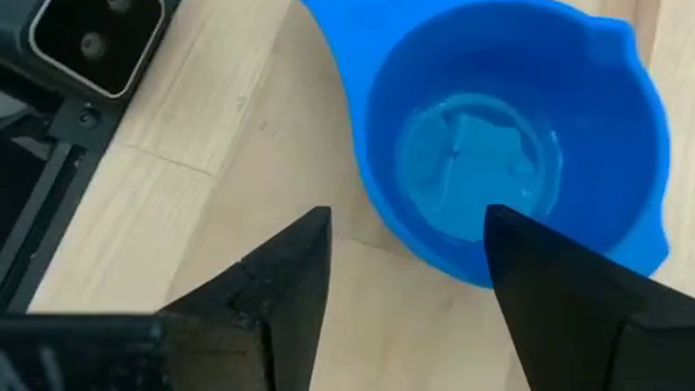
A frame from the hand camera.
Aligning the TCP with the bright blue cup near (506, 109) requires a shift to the right.
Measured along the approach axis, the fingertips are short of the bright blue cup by 6.1 centimeters.
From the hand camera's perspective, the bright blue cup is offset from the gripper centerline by 1.2 centimeters up.
